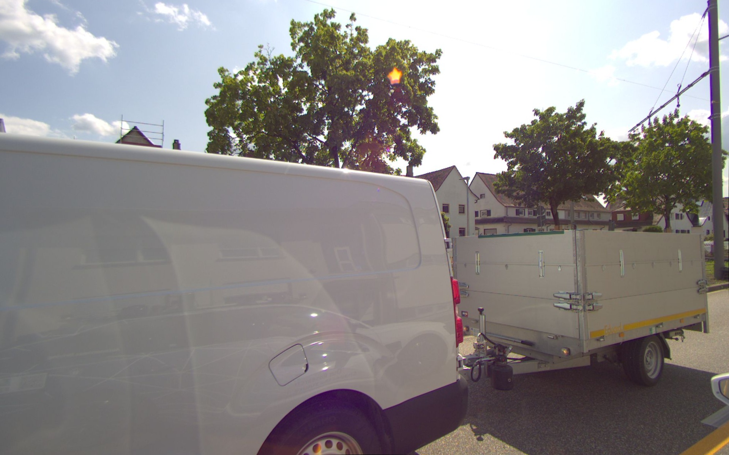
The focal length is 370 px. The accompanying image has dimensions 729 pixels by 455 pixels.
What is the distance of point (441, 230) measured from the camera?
2.36 metres

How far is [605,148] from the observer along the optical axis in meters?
21.7

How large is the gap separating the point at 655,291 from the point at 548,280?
42.1 inches

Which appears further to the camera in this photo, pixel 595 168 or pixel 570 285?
pixel 595 168

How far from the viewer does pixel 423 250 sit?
223 centimetres

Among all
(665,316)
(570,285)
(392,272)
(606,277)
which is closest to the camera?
(392,272)

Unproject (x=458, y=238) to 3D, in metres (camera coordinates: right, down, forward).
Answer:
(0.59, 0.05, 2.41)

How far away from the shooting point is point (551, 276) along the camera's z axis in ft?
12.9

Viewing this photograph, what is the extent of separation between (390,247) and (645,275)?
10.5ft

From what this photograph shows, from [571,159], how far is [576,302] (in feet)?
74.8

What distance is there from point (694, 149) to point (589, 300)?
35.5 meters

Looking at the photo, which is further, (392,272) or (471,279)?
(471,279)

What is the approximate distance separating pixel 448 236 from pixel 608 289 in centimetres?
209

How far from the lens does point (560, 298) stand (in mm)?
3826

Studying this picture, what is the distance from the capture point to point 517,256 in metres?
4.26

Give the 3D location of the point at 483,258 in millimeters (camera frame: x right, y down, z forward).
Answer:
(777, 182, 2490)

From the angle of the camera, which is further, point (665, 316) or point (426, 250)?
point (665, 316)

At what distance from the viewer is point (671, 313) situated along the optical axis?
417 cm

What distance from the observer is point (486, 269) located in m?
2.48

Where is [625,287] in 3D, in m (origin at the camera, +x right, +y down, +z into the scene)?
(2.47, 0.53, 3.58)

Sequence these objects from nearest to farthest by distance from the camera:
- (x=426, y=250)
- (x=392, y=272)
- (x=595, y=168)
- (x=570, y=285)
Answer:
(x=392, y=272), (x=426, y=250), (x=570, y=285), (x=595, y=168)

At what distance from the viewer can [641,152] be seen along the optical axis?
3153 cm

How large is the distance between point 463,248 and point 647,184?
35.2 meters
